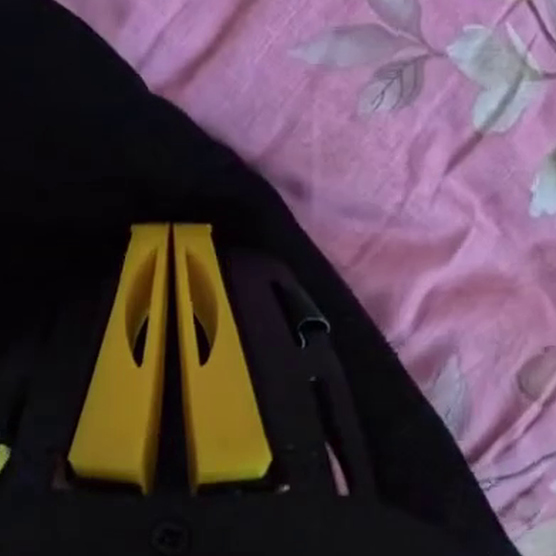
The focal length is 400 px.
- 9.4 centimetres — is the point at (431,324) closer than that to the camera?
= no
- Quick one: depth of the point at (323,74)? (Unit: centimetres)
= 13
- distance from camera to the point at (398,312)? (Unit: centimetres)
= 14
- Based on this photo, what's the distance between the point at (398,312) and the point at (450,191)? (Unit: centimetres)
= 5
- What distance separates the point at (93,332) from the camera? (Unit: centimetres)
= 8
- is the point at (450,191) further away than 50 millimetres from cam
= yes
